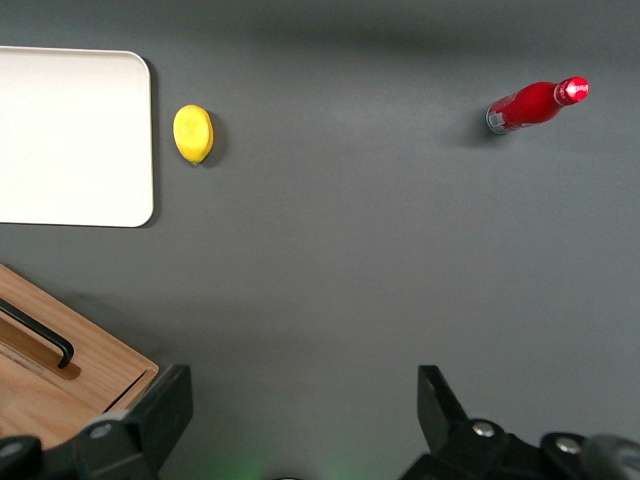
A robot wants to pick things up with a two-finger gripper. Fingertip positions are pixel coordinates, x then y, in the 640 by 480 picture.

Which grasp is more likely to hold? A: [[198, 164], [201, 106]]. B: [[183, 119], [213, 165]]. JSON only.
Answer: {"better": "A", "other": "finger_hits_object"}

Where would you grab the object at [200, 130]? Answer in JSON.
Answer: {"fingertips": [[172, 135], [222, 137]]}

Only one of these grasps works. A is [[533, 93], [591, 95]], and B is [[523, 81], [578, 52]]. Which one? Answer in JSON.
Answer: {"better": "A", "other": "misses"}

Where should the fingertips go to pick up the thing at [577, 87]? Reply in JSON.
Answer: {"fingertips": [[554, 73], [563, 117]]}

